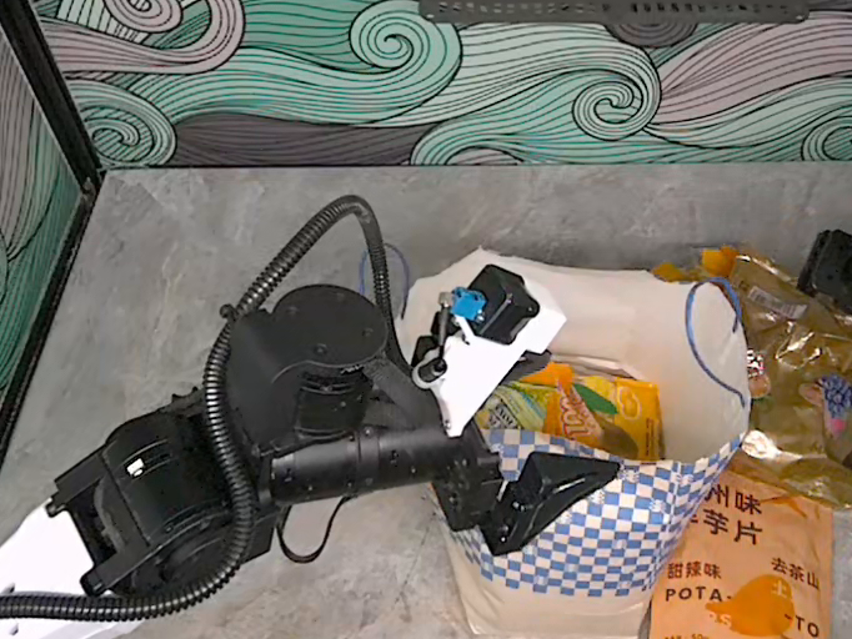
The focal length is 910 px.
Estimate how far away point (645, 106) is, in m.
1.229
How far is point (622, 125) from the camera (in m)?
1.247
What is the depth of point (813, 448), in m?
0.902
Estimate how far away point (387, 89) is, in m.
1.184
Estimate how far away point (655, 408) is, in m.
0.944
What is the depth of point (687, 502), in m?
0.697
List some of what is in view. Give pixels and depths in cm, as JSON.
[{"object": "orange potato chips bag", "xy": [751, 557], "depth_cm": 86.6}]
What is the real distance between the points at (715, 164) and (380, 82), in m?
0.479
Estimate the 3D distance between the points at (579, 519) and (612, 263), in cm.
48.2
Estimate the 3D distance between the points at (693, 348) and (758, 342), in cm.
31.4
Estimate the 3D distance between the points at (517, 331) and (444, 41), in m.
0.732
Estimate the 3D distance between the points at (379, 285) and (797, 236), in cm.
78.0
